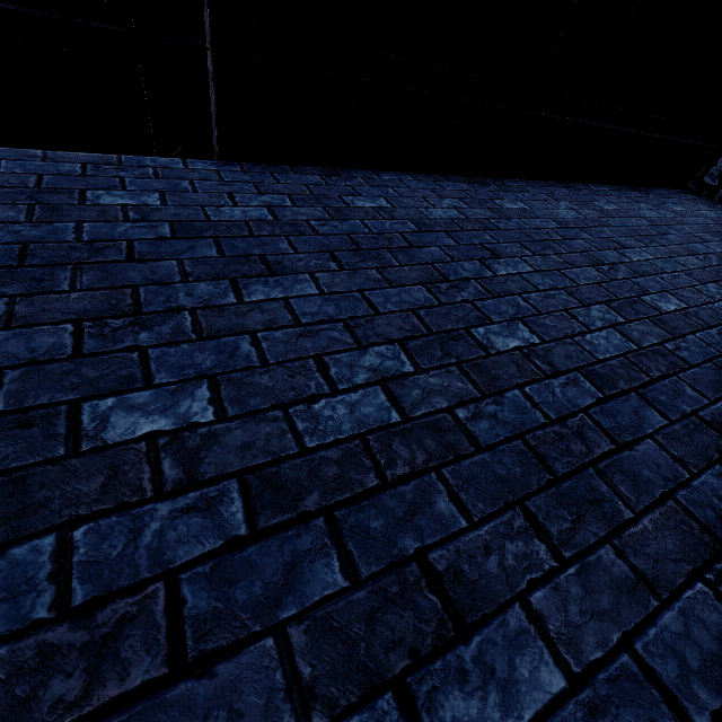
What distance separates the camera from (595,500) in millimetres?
1160

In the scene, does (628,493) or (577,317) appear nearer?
(628,493)

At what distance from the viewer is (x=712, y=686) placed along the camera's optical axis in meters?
0.85

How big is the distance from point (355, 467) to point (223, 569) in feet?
1.38

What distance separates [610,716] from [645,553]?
46 centimetres

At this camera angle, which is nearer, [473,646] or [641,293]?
[473,646]

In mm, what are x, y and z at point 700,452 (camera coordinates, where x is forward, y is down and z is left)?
(1419, 361, -1332)

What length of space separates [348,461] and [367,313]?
0.77 metres

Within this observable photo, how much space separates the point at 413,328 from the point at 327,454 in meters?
0.76

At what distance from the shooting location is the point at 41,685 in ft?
2.11

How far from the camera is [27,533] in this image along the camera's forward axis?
798mm

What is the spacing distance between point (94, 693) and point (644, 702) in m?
1.13

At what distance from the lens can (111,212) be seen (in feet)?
5.95

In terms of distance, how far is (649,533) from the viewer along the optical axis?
3.66 feet

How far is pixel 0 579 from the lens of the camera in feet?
2.41

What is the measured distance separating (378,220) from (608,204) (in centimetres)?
316

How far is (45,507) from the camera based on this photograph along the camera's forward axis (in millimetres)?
840

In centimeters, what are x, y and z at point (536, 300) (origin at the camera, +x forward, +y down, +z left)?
(205, -34, -100)

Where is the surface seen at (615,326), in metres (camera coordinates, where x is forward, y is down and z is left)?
(2.02, -0.19, -1.42)

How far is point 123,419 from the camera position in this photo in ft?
3.40

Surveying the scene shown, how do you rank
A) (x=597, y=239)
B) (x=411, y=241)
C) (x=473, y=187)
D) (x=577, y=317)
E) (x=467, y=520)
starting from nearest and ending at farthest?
(x=467, y=520) < (x=577, y=317) < (x=411, y=241) < (x=597, y=239) < (x=473, y=187)

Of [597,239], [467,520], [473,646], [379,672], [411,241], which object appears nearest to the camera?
[379,672]

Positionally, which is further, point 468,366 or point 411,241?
point 411,241
